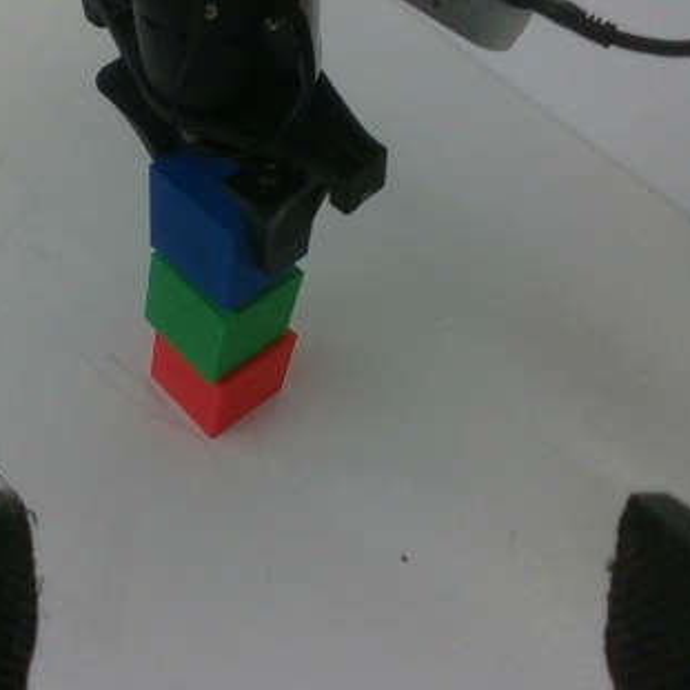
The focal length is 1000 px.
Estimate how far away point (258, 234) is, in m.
0.378
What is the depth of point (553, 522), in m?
0.515
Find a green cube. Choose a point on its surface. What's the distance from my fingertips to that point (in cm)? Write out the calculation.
Where the fingertips would meet: pixel (322, 566), depth ≈ 11.9 cm
Green cube: pixel (218, 336), depth ≈ 44.5 cm
Ahead = object depth - fingertip depth = 44.5 - 11.9 = 32.6 cm
Right of the fingertips ≈ -2.6 cm
Down from the fingertips ≈ -1.4 cm
Total distance = √(ahead² + right² + down²) = √(32.6² + (-2.6)² + (-1.4)²) = 32.7 cm
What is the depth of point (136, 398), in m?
0.517
